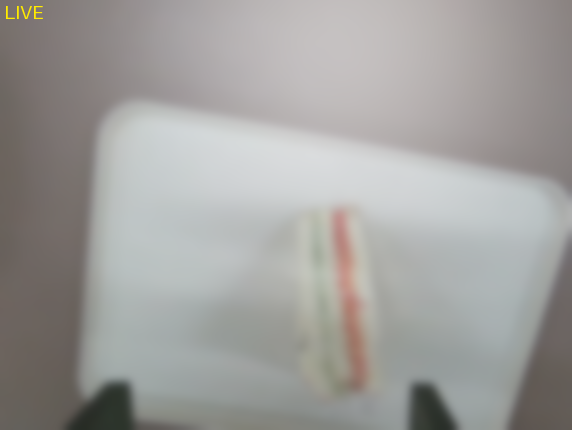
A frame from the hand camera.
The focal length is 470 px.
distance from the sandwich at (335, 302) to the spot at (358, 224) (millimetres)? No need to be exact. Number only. 71
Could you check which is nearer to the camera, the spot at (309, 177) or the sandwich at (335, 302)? sandwich at (335, 302)
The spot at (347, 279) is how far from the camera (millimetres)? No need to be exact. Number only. 327
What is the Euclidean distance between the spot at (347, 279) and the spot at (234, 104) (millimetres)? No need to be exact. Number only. 159
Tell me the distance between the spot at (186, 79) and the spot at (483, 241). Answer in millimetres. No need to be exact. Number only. 269
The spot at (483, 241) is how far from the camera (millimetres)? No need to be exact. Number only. 382
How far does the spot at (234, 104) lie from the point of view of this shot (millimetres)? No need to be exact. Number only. 369
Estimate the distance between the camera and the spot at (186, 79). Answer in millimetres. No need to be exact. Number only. 366
